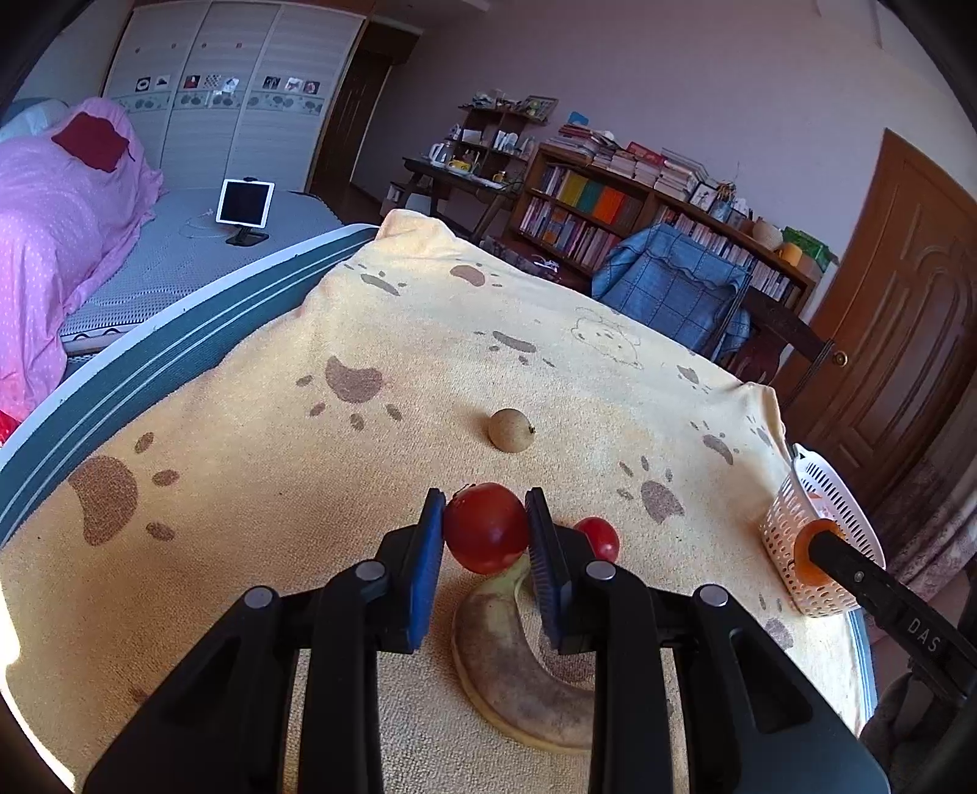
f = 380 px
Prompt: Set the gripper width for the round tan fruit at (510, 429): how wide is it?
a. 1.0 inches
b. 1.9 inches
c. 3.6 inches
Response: a

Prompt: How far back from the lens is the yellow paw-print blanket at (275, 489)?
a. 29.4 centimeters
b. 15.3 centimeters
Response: b

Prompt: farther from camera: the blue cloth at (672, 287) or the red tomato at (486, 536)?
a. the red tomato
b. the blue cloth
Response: b

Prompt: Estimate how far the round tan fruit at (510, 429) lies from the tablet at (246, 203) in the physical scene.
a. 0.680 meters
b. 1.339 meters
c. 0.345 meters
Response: b

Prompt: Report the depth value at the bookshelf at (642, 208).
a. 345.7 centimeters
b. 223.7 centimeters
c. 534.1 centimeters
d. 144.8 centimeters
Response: d

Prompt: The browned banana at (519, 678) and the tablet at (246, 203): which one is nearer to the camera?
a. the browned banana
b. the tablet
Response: a

